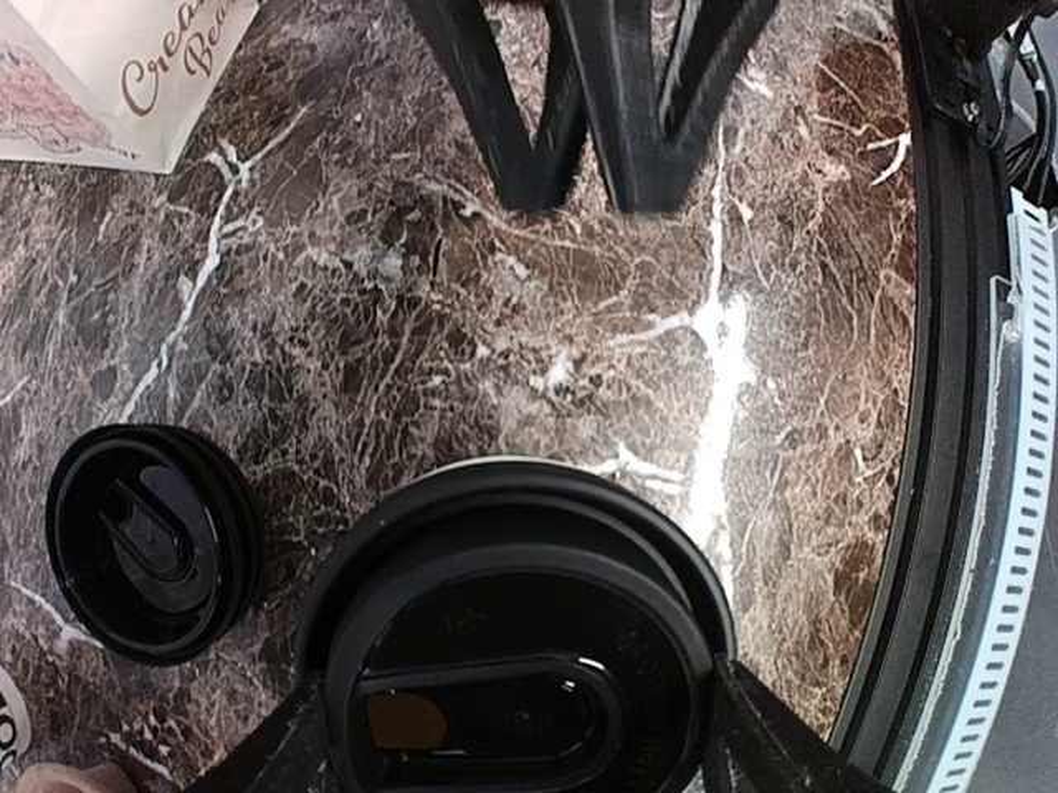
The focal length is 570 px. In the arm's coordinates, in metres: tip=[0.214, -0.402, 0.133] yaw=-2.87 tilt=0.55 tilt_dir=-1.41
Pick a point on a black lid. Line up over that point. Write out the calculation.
Black lid: pixel (152, 529)
Where the gripper would land: (529, 699)
Gap right in the picture ≈ -0.134 m
Gap up in the picture ≈ 0.020 m
Picture right, in the arm's axes = (cos(yaw), sin(yaw)) = (cos(-2.87), sin(-2.87)) = (-0.963, -0.268)
Picture up, in the arm's axes = (-sin(yaw), cos(yaw)) = (0.268, -0.963)
Move = gap right × picture right + gap up × picture up = -0.134 × (-0.963, -0.268) + 0.020 × (0.268, -0.963) = (0.134, 0.017) m
Target = tip + move = (0.214, -0.402) + (0.134, 0.017) = (0.348, -0.385) m
Length of the move = √(0.134² + 0.017²) = 0.135 m
Lined up before moving (within 0.02 m)? 0.135 ≥ 0.02, so no
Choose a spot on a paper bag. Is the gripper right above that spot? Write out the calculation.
Paper bag: pixel (108, 81)
Where the gripper would land: (529, 699)
Gap right in the picture ≈ -0.157 m
Gap up in the picture ≈ 0.189 m
Picture right, in the arm's axes = (cos(yaw), sin(yaw)) = (cos(-2.87), sin(-2.87)) = (-0.963, -0.268)
Picture up, in the arm's axes = (-sin(yaw), cos(yaw)) = (0.268, -0.963)
Move = gap right × picture right + gap up × picture up = -0.157 × (-0.963, -0.268) + 0.189 × (0.268, -0.963) = (0.202, -0.140) m
Target = tip + move = (0.214, -0.402) + (0.202, -0.140) = (0.416, -0.542) m
Length of the move = √(0.202² + (-0.140)²) = 0.246 m
Lined up (within 0.02 m)? 0.246 ≥ 0.02, so no
